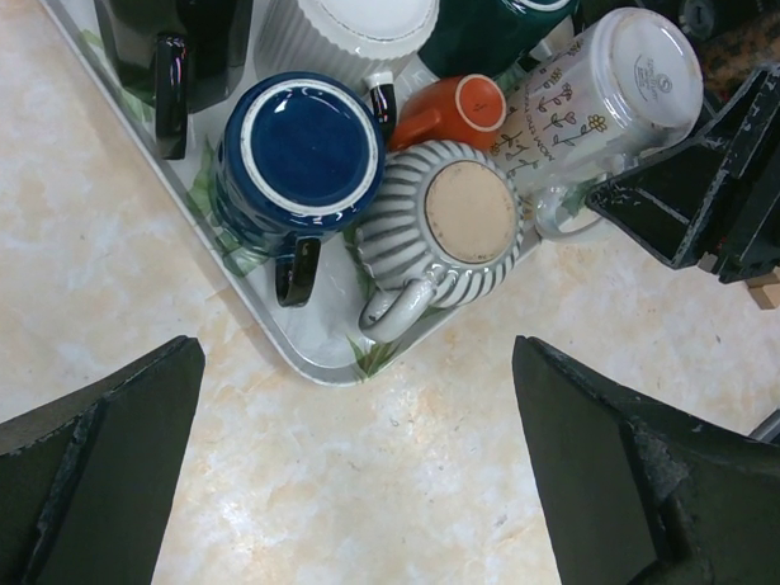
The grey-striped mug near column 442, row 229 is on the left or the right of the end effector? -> Right
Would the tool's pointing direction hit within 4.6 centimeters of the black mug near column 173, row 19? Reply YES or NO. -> NO
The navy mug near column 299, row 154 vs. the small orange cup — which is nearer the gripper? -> The navy mug
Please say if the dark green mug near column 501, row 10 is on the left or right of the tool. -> Right
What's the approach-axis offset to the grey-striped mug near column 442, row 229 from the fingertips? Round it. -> 13 centimeters
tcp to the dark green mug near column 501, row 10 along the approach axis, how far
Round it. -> 26 centimeters
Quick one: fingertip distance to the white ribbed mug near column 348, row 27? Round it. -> 19 centimeters
